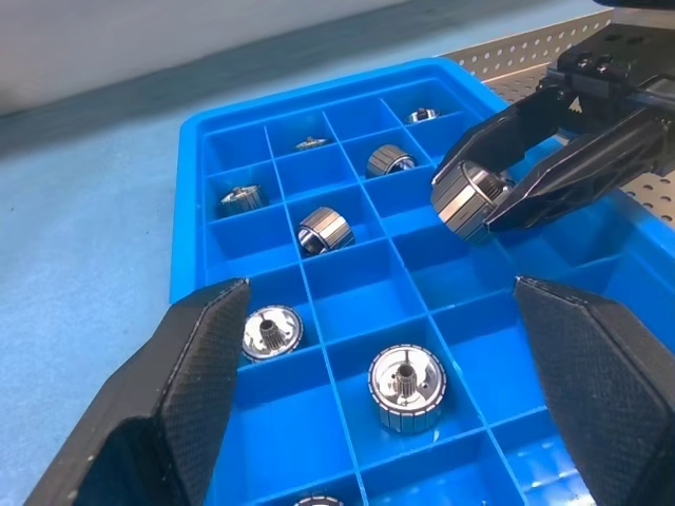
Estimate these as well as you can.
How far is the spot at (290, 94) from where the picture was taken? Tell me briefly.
Somewhere near 34 cm.

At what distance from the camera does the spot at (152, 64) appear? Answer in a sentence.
It's about 58 cm away.

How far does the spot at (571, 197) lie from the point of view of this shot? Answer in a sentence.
I'd say 16 cm.

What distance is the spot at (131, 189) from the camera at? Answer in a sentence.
I'd say 38 cm.

